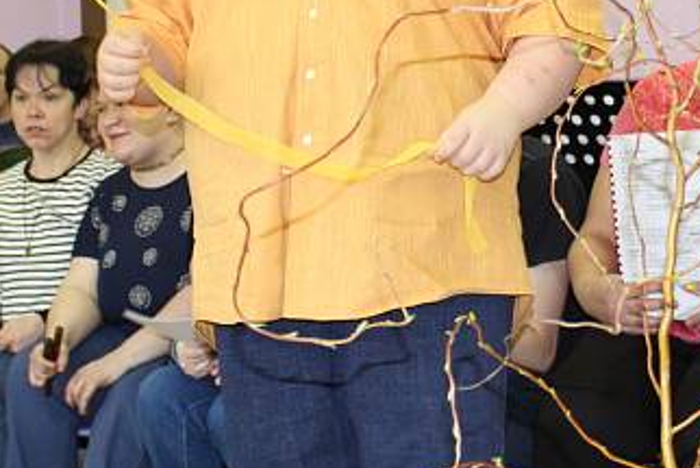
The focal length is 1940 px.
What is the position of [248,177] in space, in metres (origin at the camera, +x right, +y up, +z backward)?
(-0.10, 0.06, -1.99)

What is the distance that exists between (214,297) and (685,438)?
43.8 inches

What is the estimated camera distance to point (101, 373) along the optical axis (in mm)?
3755

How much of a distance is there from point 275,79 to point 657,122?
0.97 metres

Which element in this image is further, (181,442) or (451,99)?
(181,442)

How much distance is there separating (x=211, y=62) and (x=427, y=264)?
0.32 m

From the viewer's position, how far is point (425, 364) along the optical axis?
6.48ft

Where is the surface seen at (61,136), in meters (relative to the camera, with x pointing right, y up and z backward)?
(-0.61, 0.21, -4.15)

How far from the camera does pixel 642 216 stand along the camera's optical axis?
2.97 metres

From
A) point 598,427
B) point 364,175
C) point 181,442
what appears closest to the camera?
point 364,175

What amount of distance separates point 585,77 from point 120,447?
83.2 inches

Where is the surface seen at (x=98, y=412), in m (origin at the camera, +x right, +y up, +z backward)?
(-0.48, -0.34, -3.76)

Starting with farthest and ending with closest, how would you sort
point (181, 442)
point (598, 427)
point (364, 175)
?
point (181, 442) → point (598, 427) → point (364, 175)

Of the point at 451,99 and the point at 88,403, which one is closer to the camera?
the point at 451,99

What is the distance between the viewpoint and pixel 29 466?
12.7ft

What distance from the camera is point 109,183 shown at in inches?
153

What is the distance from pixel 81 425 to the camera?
3.98 meters

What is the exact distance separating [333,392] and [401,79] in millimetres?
341

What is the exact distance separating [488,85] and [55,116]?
2.22m

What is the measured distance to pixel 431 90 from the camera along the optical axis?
1.97 meters

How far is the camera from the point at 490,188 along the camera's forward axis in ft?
6.66

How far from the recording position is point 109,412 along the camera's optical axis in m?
3.71
